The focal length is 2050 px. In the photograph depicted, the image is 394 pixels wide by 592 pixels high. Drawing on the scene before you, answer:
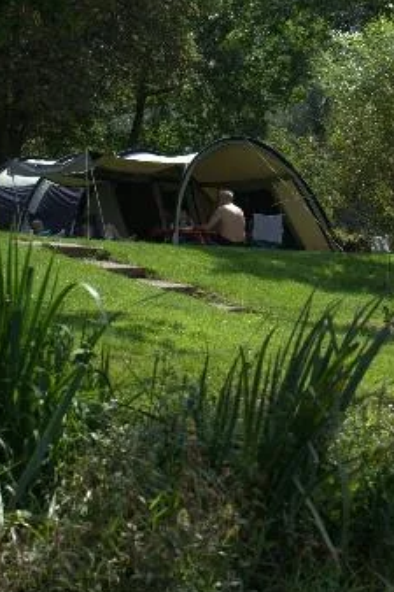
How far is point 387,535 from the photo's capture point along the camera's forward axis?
11.0m

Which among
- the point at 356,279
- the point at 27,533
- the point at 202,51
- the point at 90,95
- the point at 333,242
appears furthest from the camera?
the point at 202,51

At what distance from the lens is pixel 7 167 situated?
37.2 m

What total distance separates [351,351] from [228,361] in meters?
7.61

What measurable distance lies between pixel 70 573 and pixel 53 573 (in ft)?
0.28

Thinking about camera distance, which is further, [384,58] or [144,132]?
[144,132]

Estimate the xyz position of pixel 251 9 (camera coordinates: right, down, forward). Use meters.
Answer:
(1.33, -7.03, 50.04)

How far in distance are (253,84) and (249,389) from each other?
4265 cm

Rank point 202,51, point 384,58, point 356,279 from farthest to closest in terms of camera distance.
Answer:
point 202,51, point 356,279, point 384,58

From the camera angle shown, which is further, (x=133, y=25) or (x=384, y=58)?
(x=133, y=25)

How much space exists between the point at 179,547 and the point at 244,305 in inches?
605

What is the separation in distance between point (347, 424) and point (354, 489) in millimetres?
499

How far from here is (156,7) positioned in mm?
45649

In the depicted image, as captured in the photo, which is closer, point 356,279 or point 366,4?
point 356,279

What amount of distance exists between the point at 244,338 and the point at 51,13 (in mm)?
3880

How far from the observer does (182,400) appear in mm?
10982

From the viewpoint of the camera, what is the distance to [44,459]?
1037 centimetres

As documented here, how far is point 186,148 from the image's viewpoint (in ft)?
187

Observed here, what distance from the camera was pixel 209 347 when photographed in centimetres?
1940

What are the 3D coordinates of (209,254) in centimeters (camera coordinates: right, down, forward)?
(18, -62, 3076)

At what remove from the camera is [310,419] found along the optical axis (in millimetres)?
10882

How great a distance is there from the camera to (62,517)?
10.2m

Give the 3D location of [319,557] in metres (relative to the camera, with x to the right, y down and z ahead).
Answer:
(0.65, 1.38, 10.88)
